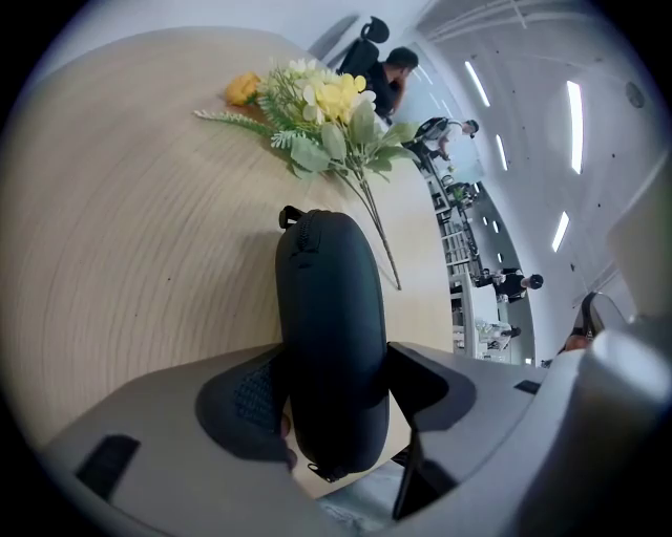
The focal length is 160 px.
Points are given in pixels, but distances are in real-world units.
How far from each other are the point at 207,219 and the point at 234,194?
2.8cm

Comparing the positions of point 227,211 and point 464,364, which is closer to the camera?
point 464,364

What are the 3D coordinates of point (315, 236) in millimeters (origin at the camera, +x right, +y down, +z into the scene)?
(-14, -17, 92)

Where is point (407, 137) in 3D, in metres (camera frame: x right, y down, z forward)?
(0.070, -0.129, 0.127)

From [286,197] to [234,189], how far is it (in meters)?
0.043

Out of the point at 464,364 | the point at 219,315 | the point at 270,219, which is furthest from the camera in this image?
the point at 270,219

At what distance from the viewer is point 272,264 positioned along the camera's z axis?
0.108 meters

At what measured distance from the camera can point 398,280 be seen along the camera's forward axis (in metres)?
0.215

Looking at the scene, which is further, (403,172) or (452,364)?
(403,172)

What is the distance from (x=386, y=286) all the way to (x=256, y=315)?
0.161m

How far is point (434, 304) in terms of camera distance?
0.336 m

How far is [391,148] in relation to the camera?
13.7cm

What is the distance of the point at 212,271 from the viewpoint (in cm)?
8.0

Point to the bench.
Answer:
(117,242)

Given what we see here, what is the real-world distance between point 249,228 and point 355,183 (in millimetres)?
132

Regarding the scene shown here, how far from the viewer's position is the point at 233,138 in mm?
101

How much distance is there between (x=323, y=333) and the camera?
0.083 metres

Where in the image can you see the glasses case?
(331, 337)

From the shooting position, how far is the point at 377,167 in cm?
13.5
